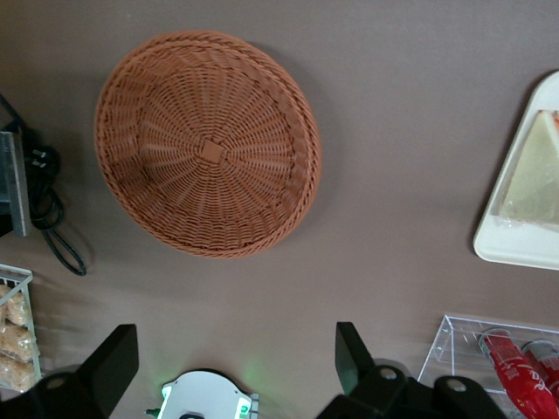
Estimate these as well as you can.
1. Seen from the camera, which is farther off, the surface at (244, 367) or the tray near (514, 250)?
the surface at (244, 367)
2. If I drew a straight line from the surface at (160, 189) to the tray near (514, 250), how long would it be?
20.9 in
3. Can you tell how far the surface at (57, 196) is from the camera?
21.1 in
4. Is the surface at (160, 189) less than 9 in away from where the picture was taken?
nope
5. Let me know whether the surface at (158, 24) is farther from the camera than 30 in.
nope
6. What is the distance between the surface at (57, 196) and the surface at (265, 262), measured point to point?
13.7 in
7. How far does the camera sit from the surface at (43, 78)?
18.1 in
